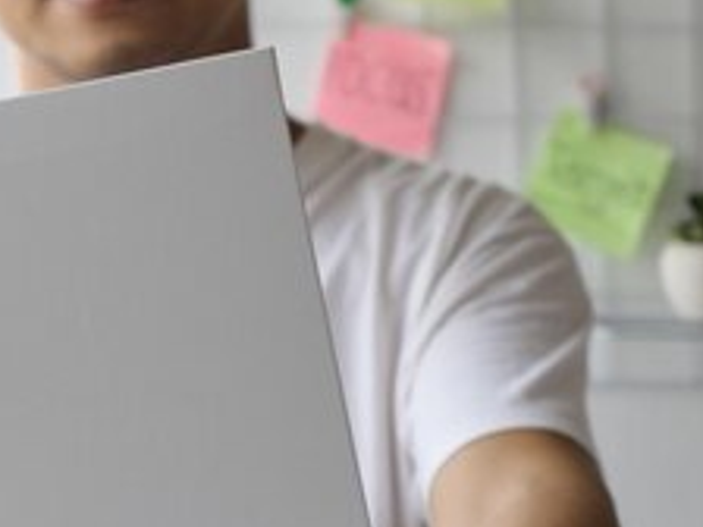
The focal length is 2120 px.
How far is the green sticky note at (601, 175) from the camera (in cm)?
173.5
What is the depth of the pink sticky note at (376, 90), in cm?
173.7
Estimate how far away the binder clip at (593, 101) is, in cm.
173.3
